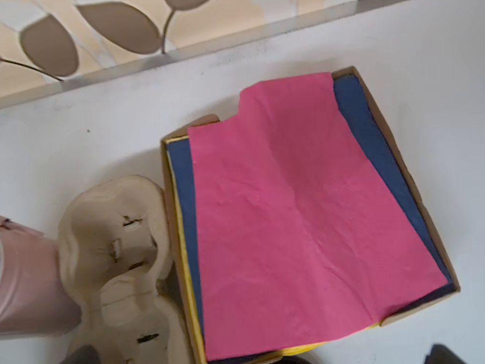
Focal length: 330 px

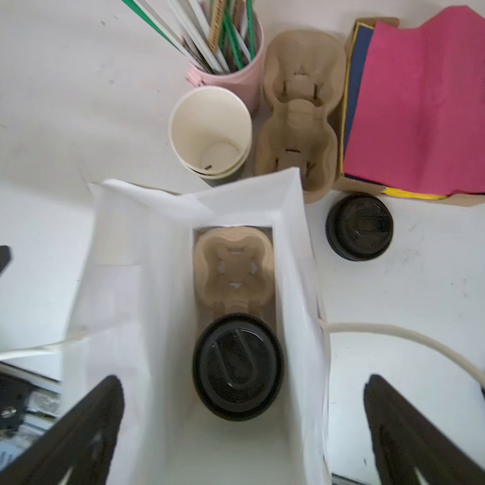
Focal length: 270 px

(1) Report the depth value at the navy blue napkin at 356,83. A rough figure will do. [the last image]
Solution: 362 millimeters.
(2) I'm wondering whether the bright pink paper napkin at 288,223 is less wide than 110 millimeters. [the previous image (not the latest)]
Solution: Nope.
